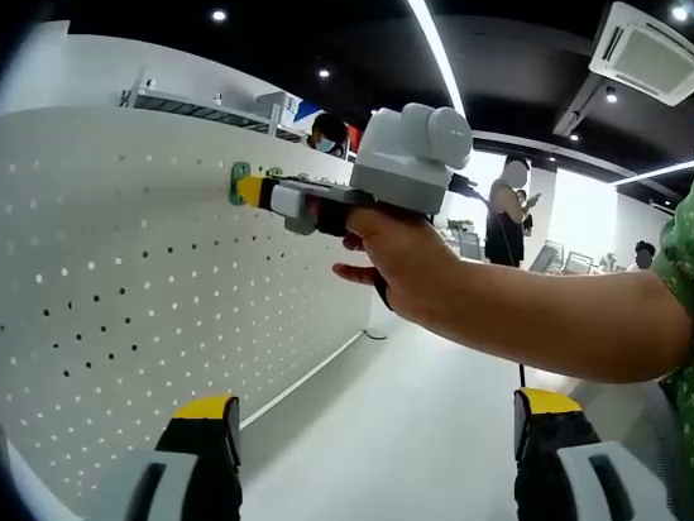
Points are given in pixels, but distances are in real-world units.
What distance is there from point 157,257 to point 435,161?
228 mm

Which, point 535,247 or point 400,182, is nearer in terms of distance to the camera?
point 400,182

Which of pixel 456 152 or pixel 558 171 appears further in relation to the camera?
pixel 558 171

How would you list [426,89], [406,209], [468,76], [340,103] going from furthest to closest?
[340,103]
[426,89]
[468,76]
[406,209]

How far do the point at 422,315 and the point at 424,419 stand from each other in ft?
0.960

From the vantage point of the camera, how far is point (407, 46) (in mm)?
2300

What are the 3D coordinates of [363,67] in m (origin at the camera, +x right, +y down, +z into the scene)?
(0.155, -2.682, 3.009)

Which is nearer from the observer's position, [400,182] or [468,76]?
[400,182]

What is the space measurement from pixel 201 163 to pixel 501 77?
378.3cm

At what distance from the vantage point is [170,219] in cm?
19.1

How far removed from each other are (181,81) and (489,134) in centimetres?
494.4

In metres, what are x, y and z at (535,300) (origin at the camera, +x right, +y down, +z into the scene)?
(0.111, 0.023, 0.128)

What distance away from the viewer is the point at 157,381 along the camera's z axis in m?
0.191

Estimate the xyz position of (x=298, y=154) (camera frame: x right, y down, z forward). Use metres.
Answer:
(-0.063, -0.133, 0.317)

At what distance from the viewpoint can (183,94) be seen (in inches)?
75.90

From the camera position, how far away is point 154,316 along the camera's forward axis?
0.624 ft

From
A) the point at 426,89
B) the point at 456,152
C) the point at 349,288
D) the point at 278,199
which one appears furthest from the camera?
the point at 426,89

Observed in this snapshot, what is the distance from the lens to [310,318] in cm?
42.2

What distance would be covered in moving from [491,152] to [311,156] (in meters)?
6.182

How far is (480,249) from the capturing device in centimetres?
292.2

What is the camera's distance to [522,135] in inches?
146.10

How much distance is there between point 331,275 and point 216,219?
248 millimetres

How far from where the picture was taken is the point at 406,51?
240.7 centimetres
